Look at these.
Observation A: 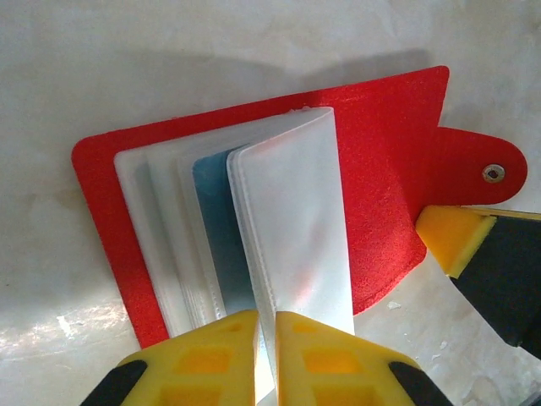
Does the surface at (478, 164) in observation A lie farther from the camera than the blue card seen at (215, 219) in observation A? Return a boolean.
true
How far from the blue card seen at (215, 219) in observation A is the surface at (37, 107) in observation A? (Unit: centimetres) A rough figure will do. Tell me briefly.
About 6 centimeters, straight-line.
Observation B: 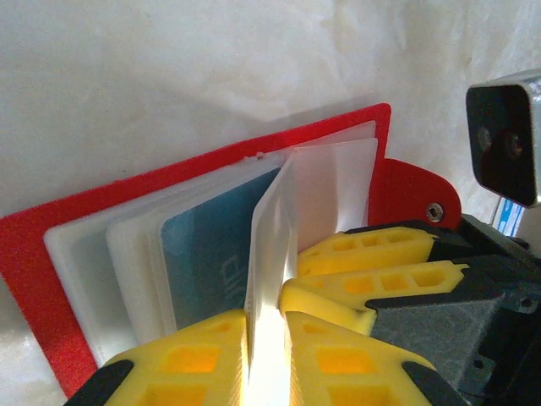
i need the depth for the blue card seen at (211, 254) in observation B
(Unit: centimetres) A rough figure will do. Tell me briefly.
Estimated at 10 centimeters.
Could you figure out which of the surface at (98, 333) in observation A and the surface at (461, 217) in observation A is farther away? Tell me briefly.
The surface at (461, 217) in observation A, by depth.
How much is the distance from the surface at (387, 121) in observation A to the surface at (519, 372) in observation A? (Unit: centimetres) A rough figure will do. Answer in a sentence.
The distance is about 35 centimeters.
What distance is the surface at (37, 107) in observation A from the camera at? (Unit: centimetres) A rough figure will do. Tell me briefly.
9 centimeters from the camera.
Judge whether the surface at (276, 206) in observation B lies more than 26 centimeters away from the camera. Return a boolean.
false
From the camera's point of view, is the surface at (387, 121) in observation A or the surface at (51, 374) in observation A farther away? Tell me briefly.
The surface at (387, 121) in observation A, I'd say.
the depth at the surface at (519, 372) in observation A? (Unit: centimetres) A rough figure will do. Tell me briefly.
Somewhere near 34 centimeters.
